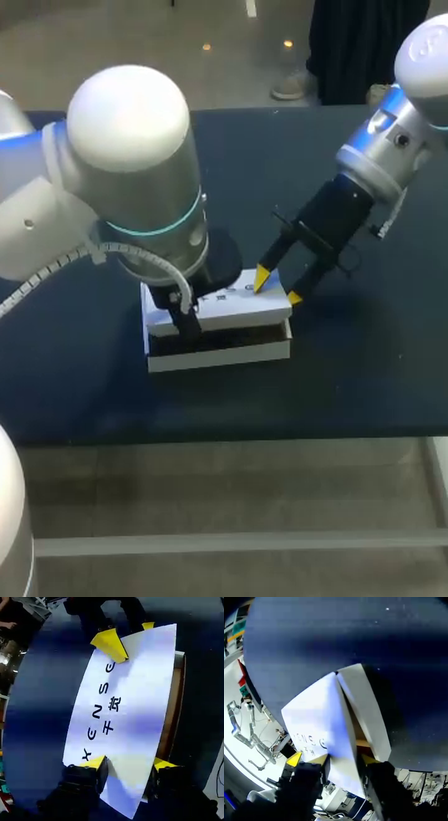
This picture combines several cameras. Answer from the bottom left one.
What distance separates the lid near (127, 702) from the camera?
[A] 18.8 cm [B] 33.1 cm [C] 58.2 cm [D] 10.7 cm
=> D
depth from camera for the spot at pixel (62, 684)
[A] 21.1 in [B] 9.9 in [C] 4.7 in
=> B
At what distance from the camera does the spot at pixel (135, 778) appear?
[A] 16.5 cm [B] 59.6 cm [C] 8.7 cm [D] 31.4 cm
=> C
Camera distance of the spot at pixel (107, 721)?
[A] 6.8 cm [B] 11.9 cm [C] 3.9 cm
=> B
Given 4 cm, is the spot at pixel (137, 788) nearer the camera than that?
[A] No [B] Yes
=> A
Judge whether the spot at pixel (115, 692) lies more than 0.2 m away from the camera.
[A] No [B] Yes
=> A
